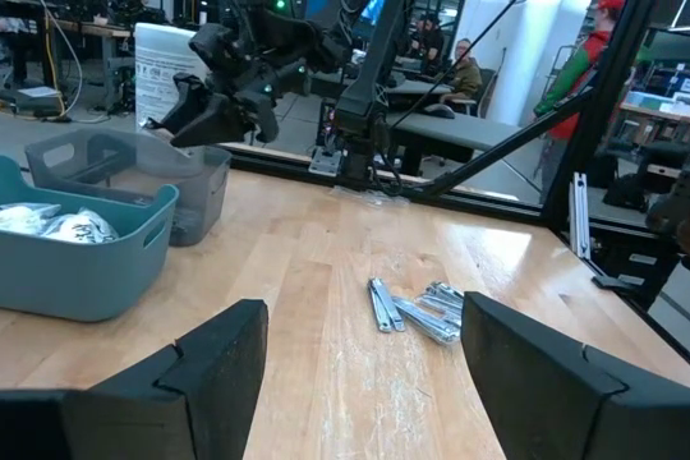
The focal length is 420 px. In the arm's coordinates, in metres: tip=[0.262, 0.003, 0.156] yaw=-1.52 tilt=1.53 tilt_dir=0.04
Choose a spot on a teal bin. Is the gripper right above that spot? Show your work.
Teal bin: pixel (28, 274)
Spot straight below the gripper: below the picture
Offset right in the picture ≈ -0.209 m
Offset up in the picture ≈ 0.168 m
Picture right, in the arm's axes = (cos(yaw), sin(yaw)) = (cos(-1.52), sin(-1.52)) = (0.051, -0.999)
Picture up, in the arm's axes = (-sin(yaw), cos(yaw)) = (0.999, 0.051)
Move = offset right × picture right + offset up × picture up = -0.209 × (0.051, -0.999) + 0.168 × (0.999, 0.051) = (0.157, 0.217) m
Goal = tip + move = (0.262, 0.003) + (0.157, 0.217) = (0.419, 0.220) m
Distance to move = √(0.157² + 0.217²) = 0.268 m
Lined up (within 0.02 m)? 0.268 ≥ 0.02, so no
